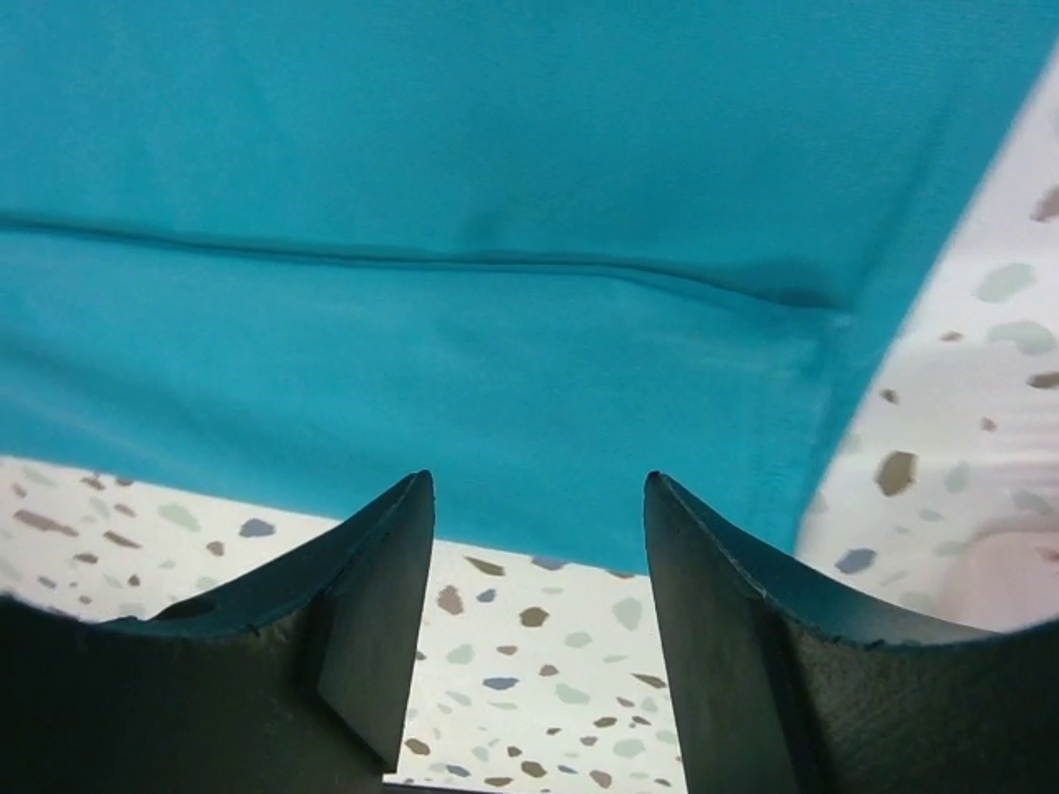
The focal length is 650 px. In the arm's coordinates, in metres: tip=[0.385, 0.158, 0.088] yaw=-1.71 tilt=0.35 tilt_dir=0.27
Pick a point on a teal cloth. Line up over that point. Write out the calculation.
Teal cloth: at (538, 252)
Spot straight below the gripper: (571, 339)
Error right in the picture ≈ -0.011 m
Error up in the picture ≈ 0.030 m
Picture right, in the arm's axes = (cos(yaw), sin(yaw)) = (cos(-1.71), sin(-1.71)) = (-0.139, -0.990)
Picture up, in the arm's axes = (-sin(yaw), cos(yaw)) = (0.990, -0.139)
Move = error right × picture right + error up × picture up = -0.011 × (-0.139, -0.990) + 0.030 × (0.990, -0.139) = (0.031, 0.007) m
Target = tip + move = (0.385, 0.158) + (0.031, 0.007) = (0.416, 0.165) m
Length of the move = √(0.031² + 0.007²) = 0.032 m
Lined up already (within 0.02 m)? 0.032 ≥ 0.02, so no
